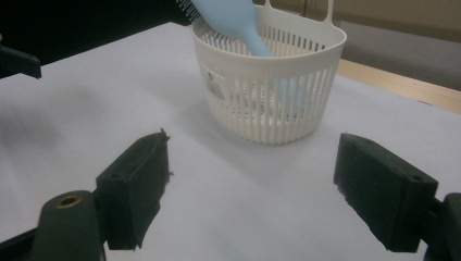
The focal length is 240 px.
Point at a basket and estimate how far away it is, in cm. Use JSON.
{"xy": [272, 76], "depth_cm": 20.3}
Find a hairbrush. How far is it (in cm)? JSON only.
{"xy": [228, 19], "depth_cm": 24.8}
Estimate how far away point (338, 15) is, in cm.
149.8
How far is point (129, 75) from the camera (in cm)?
40.0
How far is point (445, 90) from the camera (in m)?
0.349
